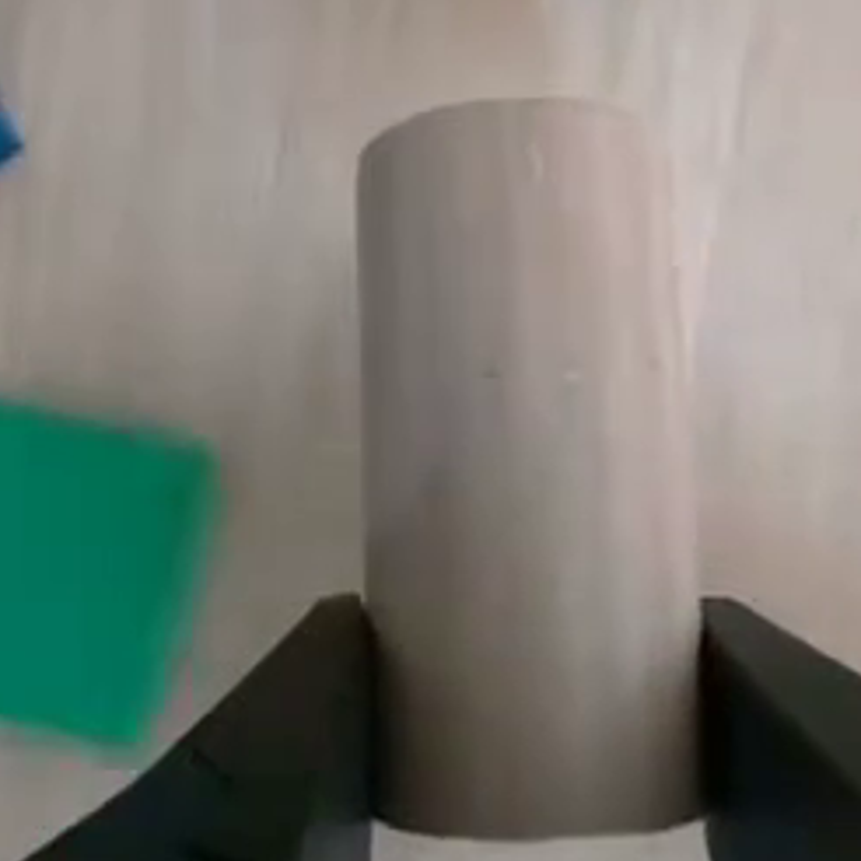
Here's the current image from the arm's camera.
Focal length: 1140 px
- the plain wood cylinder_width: 2.8 cm
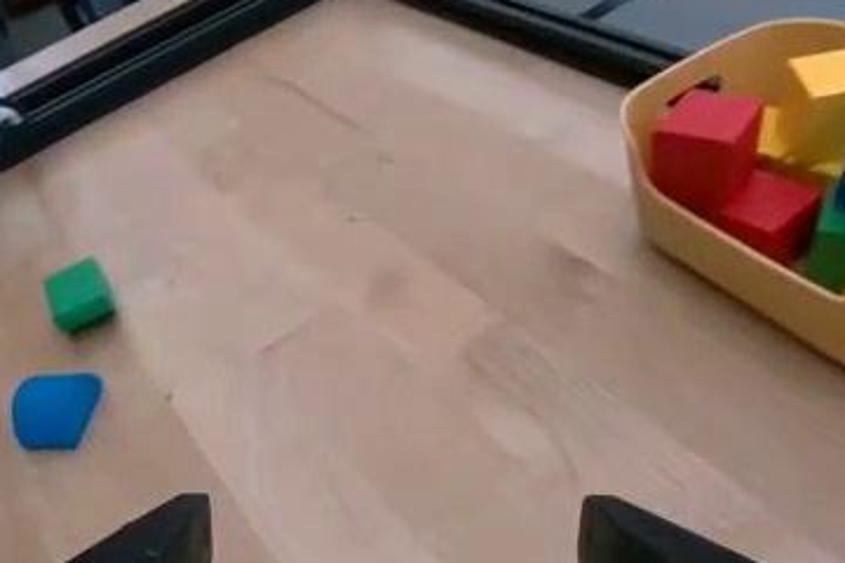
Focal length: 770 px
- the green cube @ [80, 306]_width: 3.1 cm
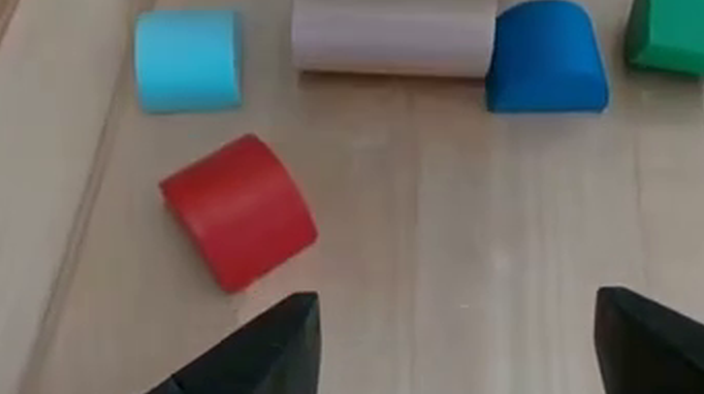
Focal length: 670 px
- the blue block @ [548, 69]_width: 3.2 cm
